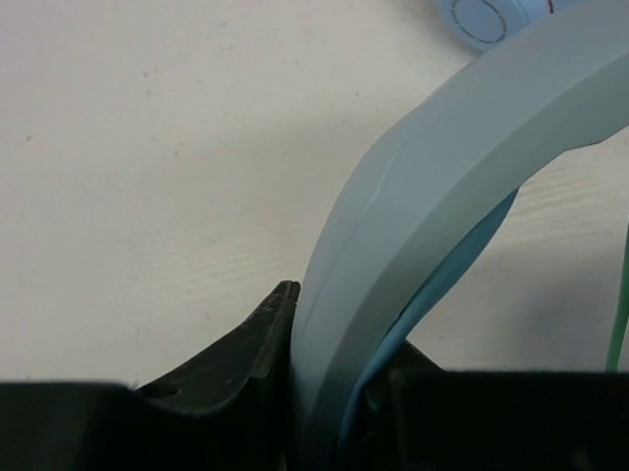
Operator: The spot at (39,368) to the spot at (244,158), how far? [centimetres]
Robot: 17.9 centimeters
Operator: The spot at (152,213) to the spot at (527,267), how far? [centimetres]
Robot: 22.6 centimeters
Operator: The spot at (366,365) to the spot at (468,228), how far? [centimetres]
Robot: 2.5 centimeters
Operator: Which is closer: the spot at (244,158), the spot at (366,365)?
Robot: the spot at (366,365)
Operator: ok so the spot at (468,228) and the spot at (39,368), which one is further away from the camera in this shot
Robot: the spot at (39,368)
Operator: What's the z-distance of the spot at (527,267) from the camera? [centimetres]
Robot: 28.7 centimeters
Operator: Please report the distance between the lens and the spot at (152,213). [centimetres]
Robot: 32.5 centimeters
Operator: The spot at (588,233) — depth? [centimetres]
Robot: 28.5 centimeters
